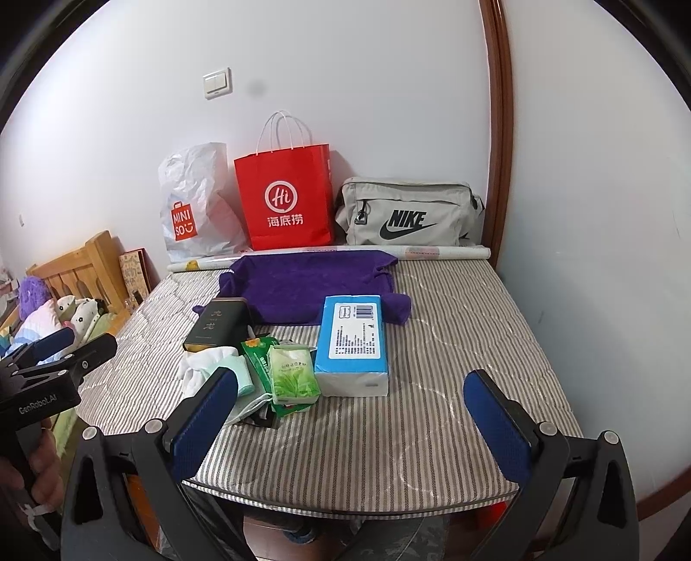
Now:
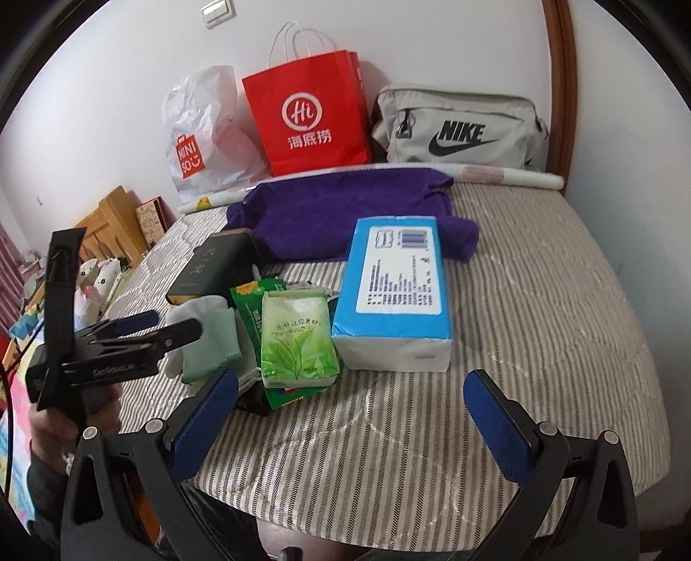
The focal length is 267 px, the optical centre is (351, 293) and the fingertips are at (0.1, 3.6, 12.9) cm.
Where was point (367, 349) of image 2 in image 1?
[337, 381]
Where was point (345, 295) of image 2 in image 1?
[321, 348]
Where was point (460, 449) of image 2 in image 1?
[400, 443]
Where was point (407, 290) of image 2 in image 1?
[359, 345]
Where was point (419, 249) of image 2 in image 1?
[368, 318]
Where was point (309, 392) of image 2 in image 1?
[299, 409]
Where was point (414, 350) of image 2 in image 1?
[365, 380]
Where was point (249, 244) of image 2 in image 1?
[246, 310]
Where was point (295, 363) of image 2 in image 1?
[294, 388]
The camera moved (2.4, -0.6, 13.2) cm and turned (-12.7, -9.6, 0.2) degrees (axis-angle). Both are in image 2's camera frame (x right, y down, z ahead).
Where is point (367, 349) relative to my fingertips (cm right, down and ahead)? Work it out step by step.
Same point in image 1: (337, 381)
Lens distortion: too large to triangulate
Estimated depth ≈ 19.8 cm
Right of the camera = (x - centre x) · depth / focal length = (367 - 351) · 19.8 / 267 = 1.2 cm
Down from the camera = (y - centre y) · depth / focal length = (349 - 293) · 19.8 / 267 = 4.2 cm
Offset = (right, down, depth) - fingertips = (1.2, 4.2, 19.8) - (0.1, 3.6, 12.9) = (1.1, 0.6, 6.9) cm
If I closed now, would that point be between the fingertips? no
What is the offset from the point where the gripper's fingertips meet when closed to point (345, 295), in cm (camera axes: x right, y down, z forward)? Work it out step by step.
Same point in image 1: (321, 348)
Lens distortion: small
Without the rotation = (321, 348) rotated by (12.7, 9.6, -0.2) degrees = (366, 288)
Shift in x = 366 - 345 = 21 px
Pixels from centre = 366 - 351 = 15 px
Depth = (focal length · move right - pixels from centre · move ahead) / shift = (267 · 2.4 - 15 · 13.2) / 21 = (640.8 - 198) / 21 = 442.8 / 21 = 21.1 cm
Right of the camera = (x - centre x) · depth / focal length = (345 - 351) · 21.1 / 267 = -0.5 cm
Down from the camera = (y - centre y) · depth / focal length = (295 - 293) · 21.1 / 267 = 0.2 cm
Offset = (right, down, depth) - fingertips = (-0.5, 0.2, 21.1) - (0.1, 3.6, 12.9) = (-0.6, -3.4, 8.2) cm
If I closed now, would that point be between the fingertips? no
